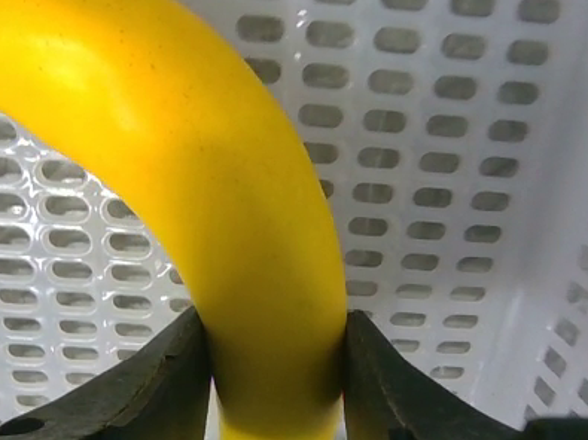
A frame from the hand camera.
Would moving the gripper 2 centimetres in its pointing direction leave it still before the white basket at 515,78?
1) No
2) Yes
2
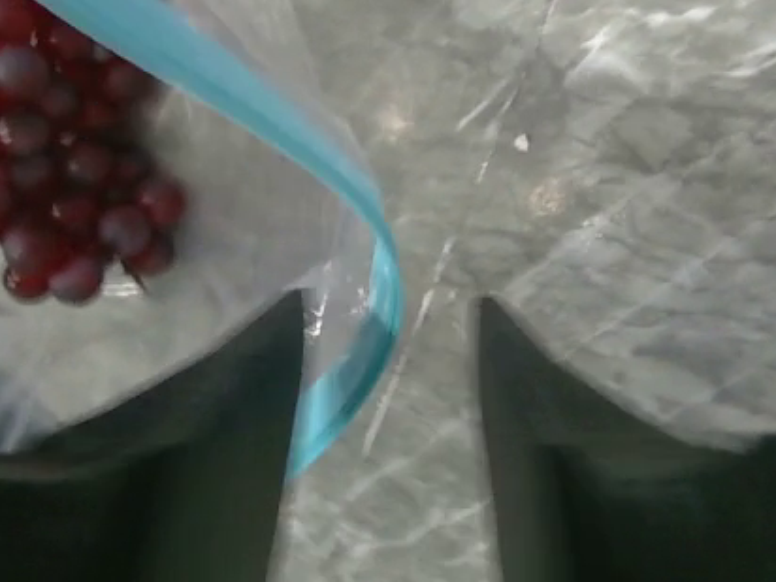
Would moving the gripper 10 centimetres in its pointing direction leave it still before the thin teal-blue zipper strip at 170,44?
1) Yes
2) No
1
